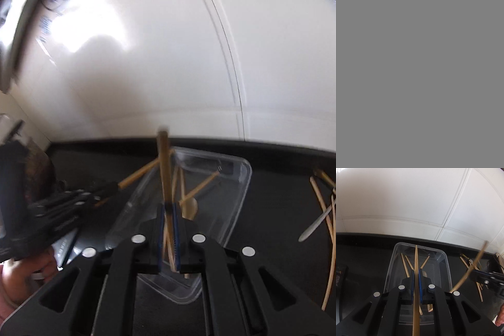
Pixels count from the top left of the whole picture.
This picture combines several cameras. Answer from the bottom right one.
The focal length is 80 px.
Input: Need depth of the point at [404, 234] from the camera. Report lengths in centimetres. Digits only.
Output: 33.2
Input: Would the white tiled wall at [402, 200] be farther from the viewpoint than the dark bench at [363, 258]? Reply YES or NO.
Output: NO
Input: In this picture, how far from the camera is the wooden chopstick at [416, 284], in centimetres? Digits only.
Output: 10.5
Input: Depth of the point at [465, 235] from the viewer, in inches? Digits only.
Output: 13.9
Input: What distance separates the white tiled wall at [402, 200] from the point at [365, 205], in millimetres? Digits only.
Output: 149
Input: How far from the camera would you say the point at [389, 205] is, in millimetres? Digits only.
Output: 229
